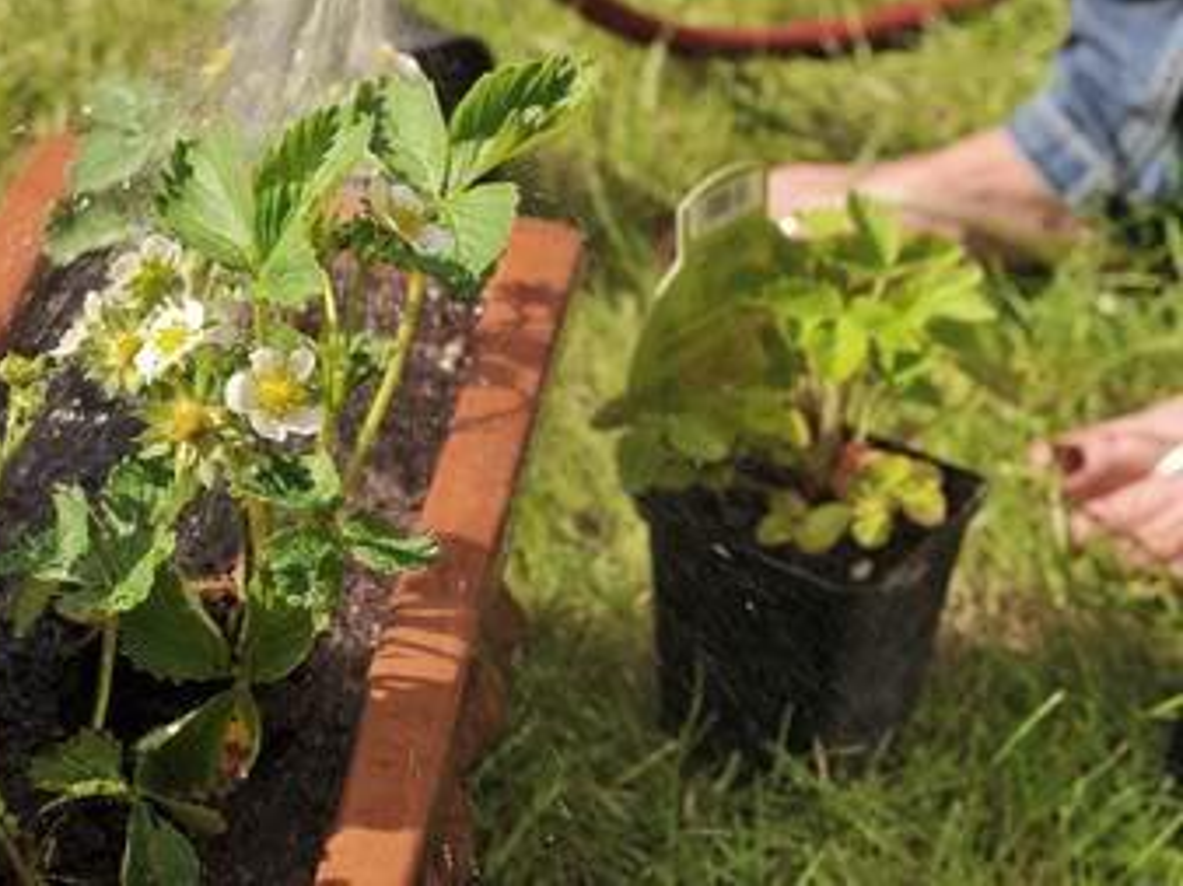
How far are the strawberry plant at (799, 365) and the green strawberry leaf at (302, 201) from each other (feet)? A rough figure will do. 1 foot
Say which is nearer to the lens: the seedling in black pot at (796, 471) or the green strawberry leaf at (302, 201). The green strawberry leaf
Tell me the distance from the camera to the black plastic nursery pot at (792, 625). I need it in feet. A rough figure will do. 4 feet
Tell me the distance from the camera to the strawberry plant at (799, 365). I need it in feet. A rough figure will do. 4 feet
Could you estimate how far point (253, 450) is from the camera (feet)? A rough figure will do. 3 feet
